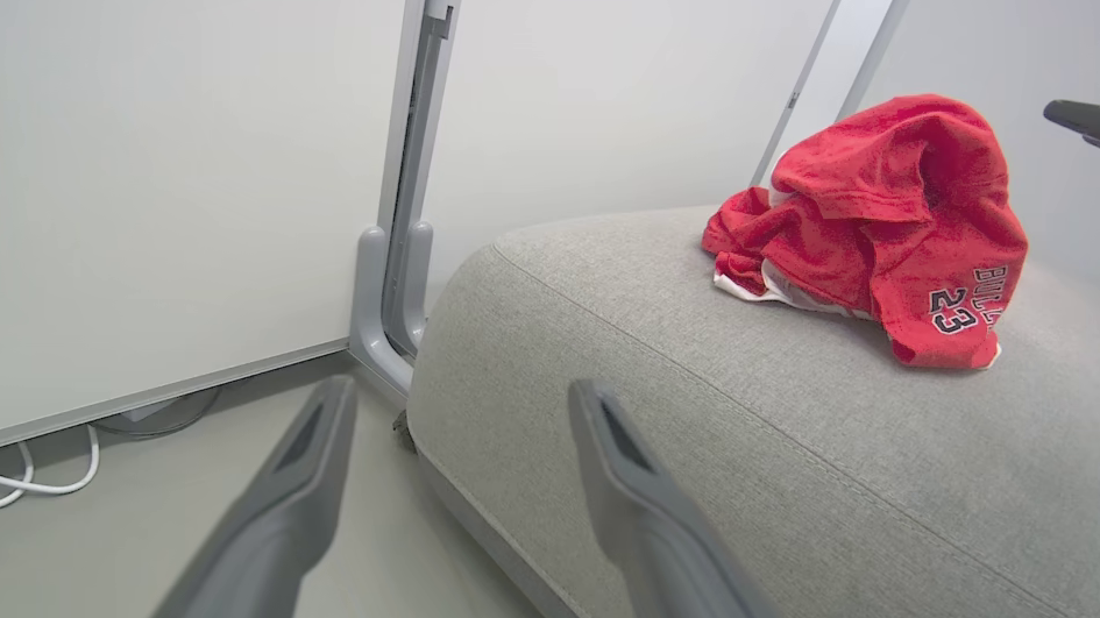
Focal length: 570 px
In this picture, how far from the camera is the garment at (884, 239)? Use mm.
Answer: Approximately 379 millimeters.
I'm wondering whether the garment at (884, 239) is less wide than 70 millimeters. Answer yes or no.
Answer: no
